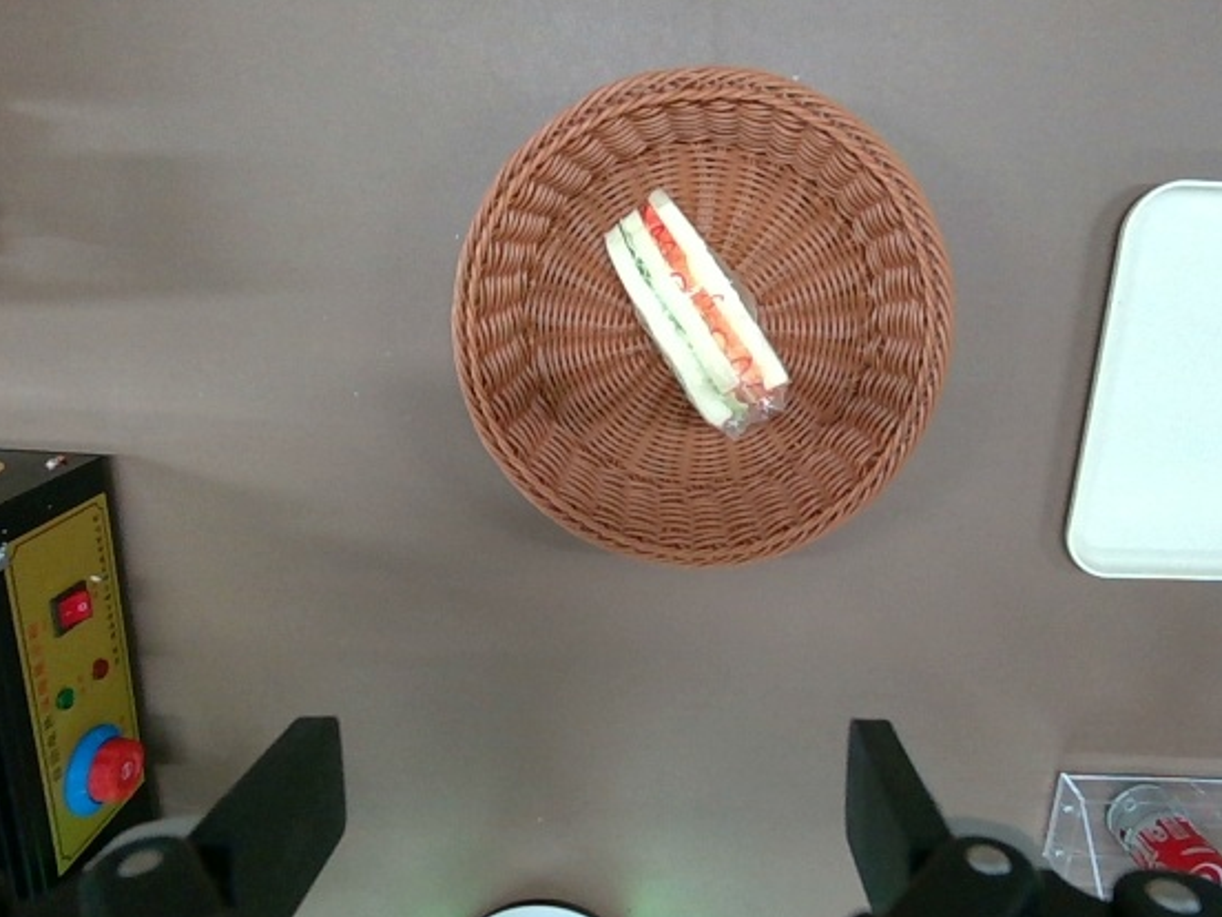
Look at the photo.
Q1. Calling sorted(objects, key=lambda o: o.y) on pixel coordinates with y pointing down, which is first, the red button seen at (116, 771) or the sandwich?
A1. the sandwich

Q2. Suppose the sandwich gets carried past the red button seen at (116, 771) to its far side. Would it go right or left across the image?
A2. left

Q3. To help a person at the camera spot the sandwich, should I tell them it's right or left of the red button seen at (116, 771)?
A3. right

